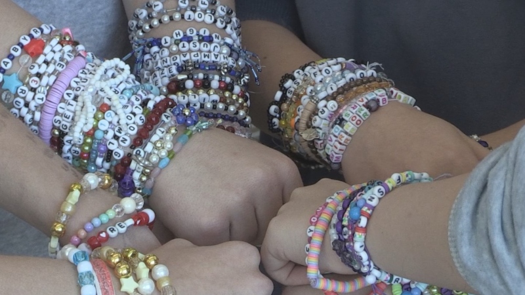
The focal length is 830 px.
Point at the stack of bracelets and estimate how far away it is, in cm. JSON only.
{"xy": [329, 109], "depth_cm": 54.7}
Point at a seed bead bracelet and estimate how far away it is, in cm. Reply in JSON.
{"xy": [71, 206], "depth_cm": 47.9}
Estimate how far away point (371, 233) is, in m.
0.45
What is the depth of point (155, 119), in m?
0.52
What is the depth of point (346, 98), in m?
0.55
